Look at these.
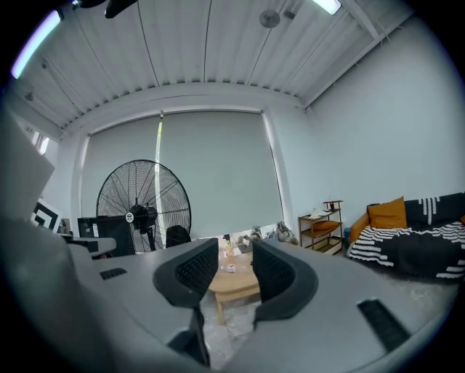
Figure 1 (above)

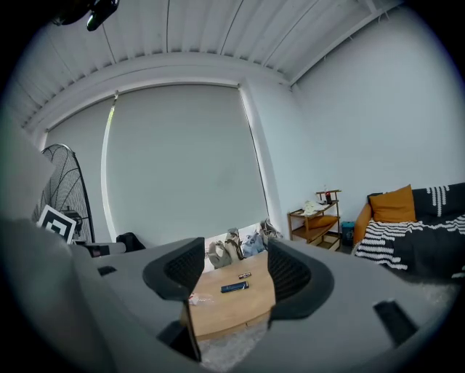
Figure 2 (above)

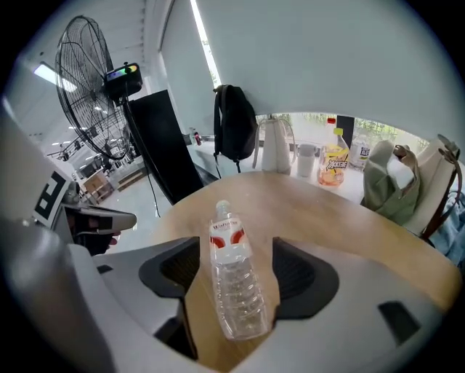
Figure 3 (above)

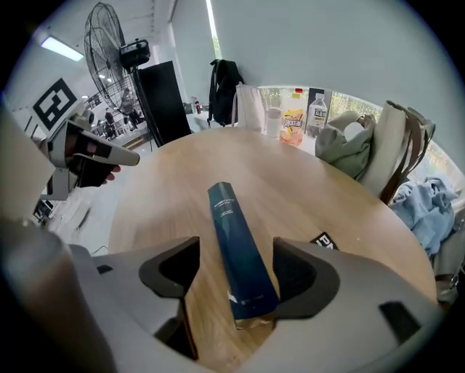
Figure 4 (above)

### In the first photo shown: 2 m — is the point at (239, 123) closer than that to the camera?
Yes.

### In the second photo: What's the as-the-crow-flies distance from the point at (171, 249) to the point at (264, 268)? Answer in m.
Looks like 0.83 m.

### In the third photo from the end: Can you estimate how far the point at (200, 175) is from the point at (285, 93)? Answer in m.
Straight line: 1.92 m.

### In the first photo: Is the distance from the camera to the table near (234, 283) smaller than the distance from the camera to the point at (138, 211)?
No.

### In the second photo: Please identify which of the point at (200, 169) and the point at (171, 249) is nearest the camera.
Looks like the point at (171, 249).

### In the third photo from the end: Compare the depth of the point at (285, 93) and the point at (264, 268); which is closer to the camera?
The nearer one is the point at (264, 268).

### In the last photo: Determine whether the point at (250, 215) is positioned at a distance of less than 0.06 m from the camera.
No.

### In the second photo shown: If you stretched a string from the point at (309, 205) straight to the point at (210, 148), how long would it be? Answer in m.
They're about 1.20 m apart.

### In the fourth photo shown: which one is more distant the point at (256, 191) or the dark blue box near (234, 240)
The point at (256, 191) is deeper.

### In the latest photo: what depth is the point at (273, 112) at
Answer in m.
The depth is 0.41 m.

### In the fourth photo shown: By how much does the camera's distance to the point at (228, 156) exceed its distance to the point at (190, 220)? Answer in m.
Depth difference is 0.12 m.

